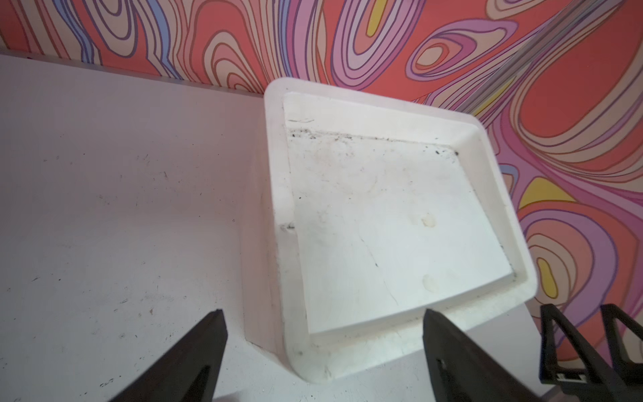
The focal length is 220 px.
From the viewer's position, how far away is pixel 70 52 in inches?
16.25

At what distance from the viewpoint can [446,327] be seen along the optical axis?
0.266 feet

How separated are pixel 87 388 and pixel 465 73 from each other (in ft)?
3.17

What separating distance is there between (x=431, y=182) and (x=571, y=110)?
1.998 ft

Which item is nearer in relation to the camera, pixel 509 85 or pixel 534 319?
pixel 534 319

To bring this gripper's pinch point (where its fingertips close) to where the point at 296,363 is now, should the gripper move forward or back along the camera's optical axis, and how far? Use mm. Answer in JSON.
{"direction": "forward", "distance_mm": 27}

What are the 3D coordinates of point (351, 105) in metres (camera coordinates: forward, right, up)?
(0.199, 0.025, 0.077)

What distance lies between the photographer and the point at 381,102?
0.700 feet

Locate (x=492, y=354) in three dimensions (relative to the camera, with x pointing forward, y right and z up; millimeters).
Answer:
(477, 361, -312)

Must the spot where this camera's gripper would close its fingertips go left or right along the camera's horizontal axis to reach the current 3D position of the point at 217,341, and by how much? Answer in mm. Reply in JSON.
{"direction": "left", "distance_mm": 42}

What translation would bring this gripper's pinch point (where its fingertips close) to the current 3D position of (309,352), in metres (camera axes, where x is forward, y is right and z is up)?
(0.032, -0.008, -0.032)

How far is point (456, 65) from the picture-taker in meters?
0.63

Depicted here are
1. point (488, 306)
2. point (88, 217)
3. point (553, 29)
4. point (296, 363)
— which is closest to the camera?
point (296, 363)

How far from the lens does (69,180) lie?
1.075 feet

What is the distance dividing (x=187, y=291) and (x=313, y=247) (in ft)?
0.86

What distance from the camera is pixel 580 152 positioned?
1.765 ft

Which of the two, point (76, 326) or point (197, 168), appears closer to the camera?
point (76, 326)

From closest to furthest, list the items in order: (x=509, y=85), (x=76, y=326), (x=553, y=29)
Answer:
(x=76, y=326), (x=553, y=29), (x=509, y=85)

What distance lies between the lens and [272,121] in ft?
0.53

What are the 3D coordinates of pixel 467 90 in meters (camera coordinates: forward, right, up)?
(0.724, 0.464, 0.321)

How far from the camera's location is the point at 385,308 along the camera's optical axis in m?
0.17

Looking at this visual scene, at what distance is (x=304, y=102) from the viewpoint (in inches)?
7.26

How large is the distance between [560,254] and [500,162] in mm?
273

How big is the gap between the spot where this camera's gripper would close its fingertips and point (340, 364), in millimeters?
56

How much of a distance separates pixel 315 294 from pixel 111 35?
0.56 metres

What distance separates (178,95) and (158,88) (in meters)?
0.04

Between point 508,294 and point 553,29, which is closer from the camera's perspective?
point 508,294
